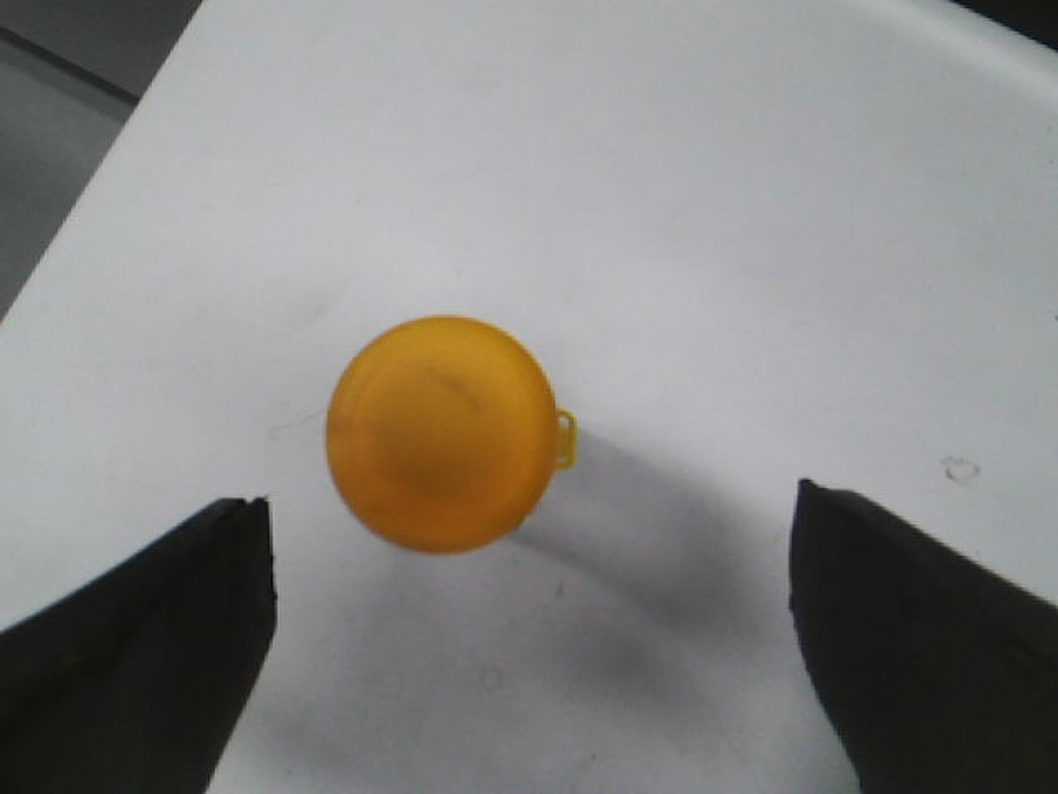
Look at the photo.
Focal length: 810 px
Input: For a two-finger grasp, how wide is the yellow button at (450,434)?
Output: 3.8 centimeters
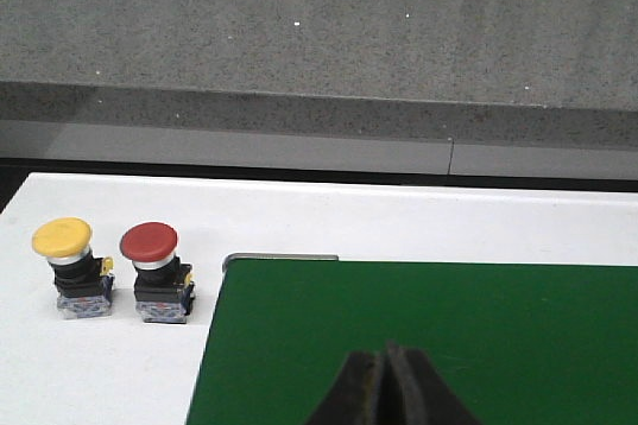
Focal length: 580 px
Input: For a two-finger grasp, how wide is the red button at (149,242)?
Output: 3.7 centimeters
